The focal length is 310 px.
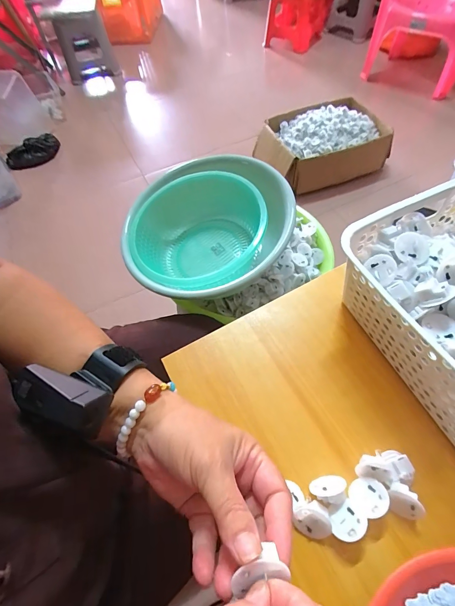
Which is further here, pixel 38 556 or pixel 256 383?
pixel 256 383

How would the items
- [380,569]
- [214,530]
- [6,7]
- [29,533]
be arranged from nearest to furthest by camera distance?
[29,533], [214,530], [380,569], [6,7]

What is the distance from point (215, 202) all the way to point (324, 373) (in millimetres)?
408

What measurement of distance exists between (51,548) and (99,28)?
72.02 inches

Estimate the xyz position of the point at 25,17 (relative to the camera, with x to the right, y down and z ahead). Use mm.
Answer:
(-913, -1288, 1418)

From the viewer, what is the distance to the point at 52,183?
140.8 cm

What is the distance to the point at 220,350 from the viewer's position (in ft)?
1.244

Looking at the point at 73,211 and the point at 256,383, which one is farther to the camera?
the point at 73,211

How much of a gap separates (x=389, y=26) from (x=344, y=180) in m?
1.126

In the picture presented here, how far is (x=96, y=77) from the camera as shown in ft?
5.513

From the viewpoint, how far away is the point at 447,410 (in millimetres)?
291

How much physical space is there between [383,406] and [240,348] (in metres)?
0.166

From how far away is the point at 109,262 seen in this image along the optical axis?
5.193 feet

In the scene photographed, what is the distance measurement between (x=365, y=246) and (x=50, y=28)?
182.9cm

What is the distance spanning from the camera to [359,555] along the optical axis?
10.85 inches

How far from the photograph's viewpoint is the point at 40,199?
55.30 inches

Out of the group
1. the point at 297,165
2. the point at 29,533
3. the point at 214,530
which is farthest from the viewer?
the point at 297,165

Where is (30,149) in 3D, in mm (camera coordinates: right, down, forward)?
(-835, -649, 1330)

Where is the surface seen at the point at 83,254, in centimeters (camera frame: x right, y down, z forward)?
(-70.4, -23.7, 153.3)

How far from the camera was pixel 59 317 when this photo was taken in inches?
10.47

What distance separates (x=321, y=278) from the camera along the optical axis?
16.67 inches

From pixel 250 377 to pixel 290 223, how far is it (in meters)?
0.258

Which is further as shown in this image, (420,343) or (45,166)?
(45,166)
